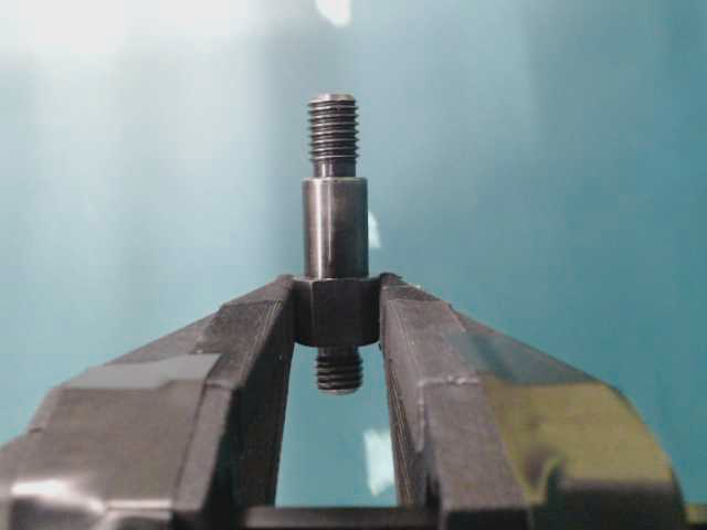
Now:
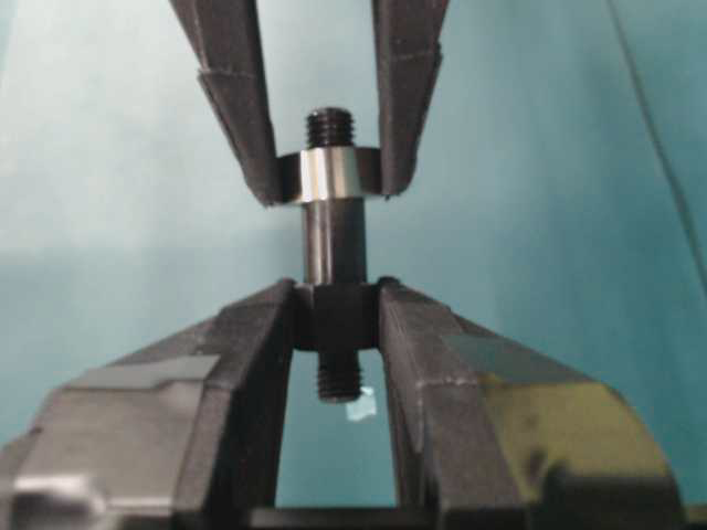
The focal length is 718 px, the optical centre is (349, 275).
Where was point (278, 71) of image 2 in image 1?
out of view
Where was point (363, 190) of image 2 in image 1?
moved
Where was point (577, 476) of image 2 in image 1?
on the gripper
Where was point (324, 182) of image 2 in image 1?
moved
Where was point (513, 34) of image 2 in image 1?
out of view
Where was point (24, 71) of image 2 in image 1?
out of view
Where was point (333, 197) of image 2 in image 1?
moved
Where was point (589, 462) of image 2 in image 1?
on the gripper
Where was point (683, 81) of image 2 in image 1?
out of view
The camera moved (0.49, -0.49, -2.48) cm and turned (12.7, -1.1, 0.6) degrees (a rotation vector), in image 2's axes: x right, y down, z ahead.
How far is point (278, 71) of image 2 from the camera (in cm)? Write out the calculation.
In image 1: out of view, so can't triangulate
Estimated depth ≈ 37.6 cm
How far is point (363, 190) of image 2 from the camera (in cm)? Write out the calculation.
In image 1: it moved, so can't triangulate
Estimated depth ≈ 15.9 cm
